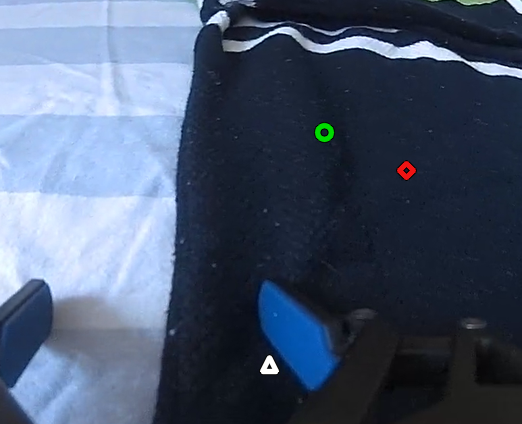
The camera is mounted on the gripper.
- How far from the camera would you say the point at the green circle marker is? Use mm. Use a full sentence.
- The camera depth at the point at the green circle marker is 245 mm.
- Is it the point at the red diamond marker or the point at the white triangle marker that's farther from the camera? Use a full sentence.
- Comparing the point at the white triangle marker and the point at the red diamond marker, the more distant object is the point at the red diamond marker.
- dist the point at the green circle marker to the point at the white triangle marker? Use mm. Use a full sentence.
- The 3D distance between the point at the green circle marker and the point at the white triangle marker comes to 129 mm.
